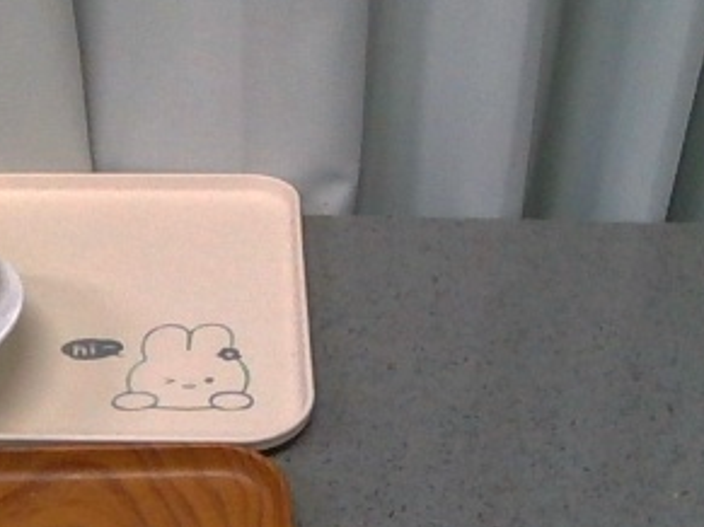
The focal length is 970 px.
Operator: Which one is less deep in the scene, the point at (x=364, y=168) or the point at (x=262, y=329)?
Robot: The point at (x=262, y=329) is in front.
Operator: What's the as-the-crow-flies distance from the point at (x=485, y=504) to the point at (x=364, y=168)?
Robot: Around 0.296 m.
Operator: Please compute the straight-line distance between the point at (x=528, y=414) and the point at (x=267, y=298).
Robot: That's roughly 0.158 m.
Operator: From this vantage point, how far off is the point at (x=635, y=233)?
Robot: Around 0.645 m.
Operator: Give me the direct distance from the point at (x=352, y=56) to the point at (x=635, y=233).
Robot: Just about 0.215 m.
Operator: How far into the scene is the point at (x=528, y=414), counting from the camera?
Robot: It's about 0.479 m away.
